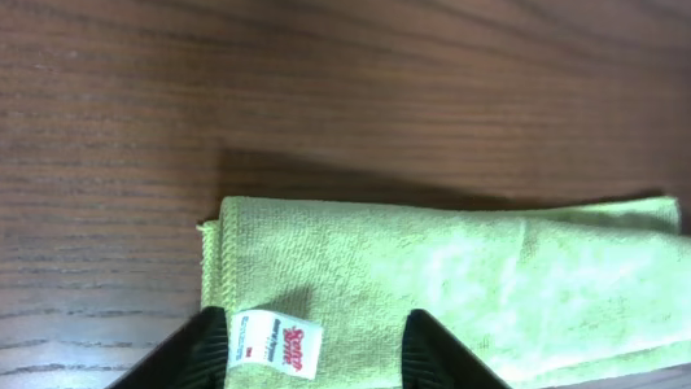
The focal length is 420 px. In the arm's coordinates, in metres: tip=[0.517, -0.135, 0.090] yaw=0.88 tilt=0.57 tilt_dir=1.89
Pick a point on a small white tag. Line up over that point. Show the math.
Small white tag: pixel (275, 340)
Where the gripper would land: (252, 274)
Gap right in the picture ~ 0.009 m
Gap up in the picture ~ -0.026 m
Picture right, in the arm's axes = (cos(yaw), sin(yaw)) = (cos(0.88), sin(0.88)) = (0.637, 0.771)
Picture up, in the arm's axes = (-sin(yaw), cos(yaw)) = (-0.771, 0.637)
Move = gap right * picture right + gap up * picture up = 0.009 * (0.637, 0.771) + (-0.026) * (-0.771, 0.637) = (0.026, -0.010) m
New position = tip + move = (0.517, -0.135) + (0.026, -0.010) = (0.543, -0.145) m
Length of the move = sqrt(0.026**2 + (-0.010)**2) = 0.028 m
Already lined up (within 0.02 m)? 0.028 >= 0.02, so no
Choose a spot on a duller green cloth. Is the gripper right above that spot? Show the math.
Duller green cloth: pixel (572, 291)
Where the gripper would land: (252, 274)
Gap right in the picture ~ 0.166 m
Gap up in the picture ~ -0.020 m
Picture right, in the arm's axes = (cos(yaw), sin(yaw)) = (cos(0.88), sin(0.88)) = (0.637, 0.771)
Picture up, in the arm's axes = (-sin(yaw), cos(yaw)) = (-0.771, 0.637)
Move = gap right * picture right + gap up * picture up = 0.166 * (0.637, 0.771) + (-0.020) * (-0.771, 0.637) = (0.121, 0.115) m
New position = tip + move = (0.517, -0.135) + (0.121, 0.115) = (0.638, -0.020) m
Length of the move = sqrt(0.121**2 + 0.115**2) = 0.167 m
Lined up (within 0.02 m)? 0.167 >= 0.02, so no
